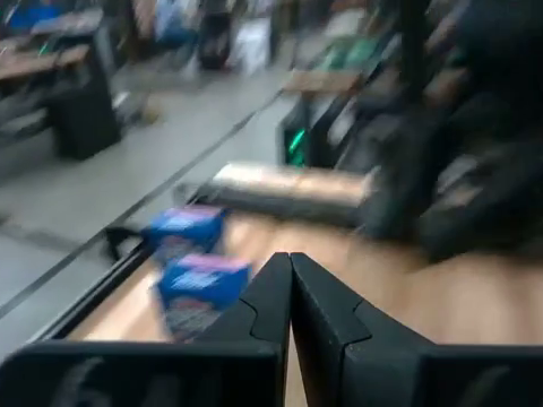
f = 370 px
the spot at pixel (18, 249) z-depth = 81.9in
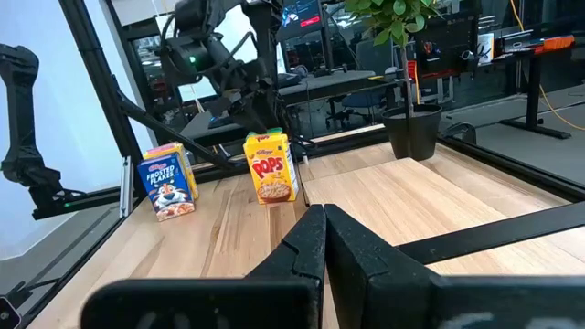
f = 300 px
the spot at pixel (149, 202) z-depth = 27.6in
